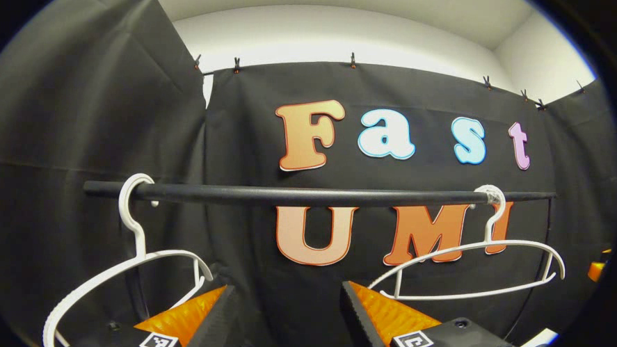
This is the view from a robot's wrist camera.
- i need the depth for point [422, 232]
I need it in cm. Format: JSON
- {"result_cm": 73.5}
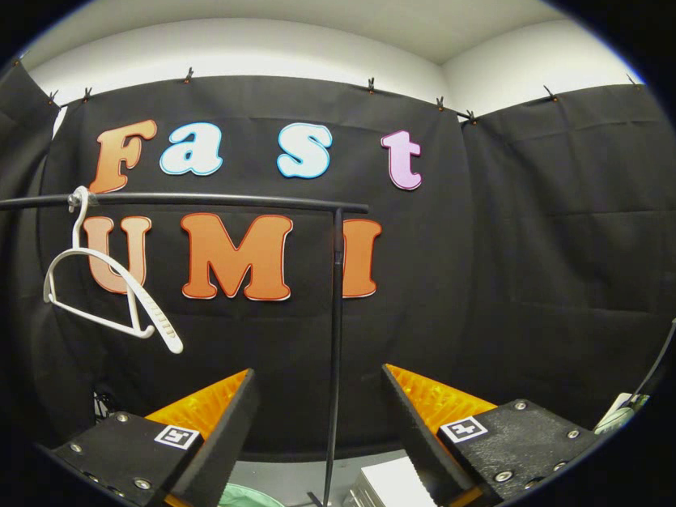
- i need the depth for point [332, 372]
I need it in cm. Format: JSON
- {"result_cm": 46.4}
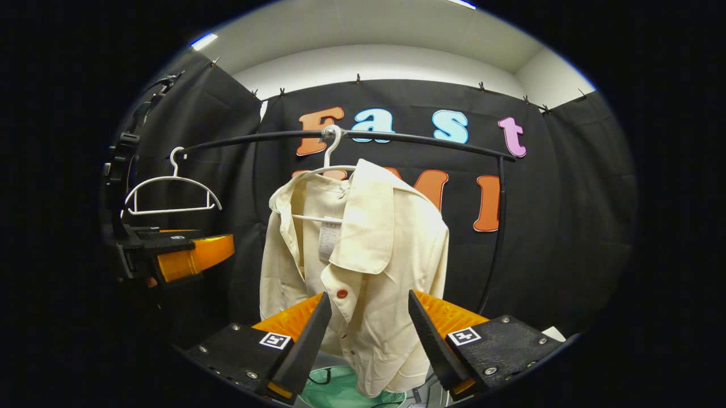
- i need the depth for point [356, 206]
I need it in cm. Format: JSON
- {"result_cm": 27.7}
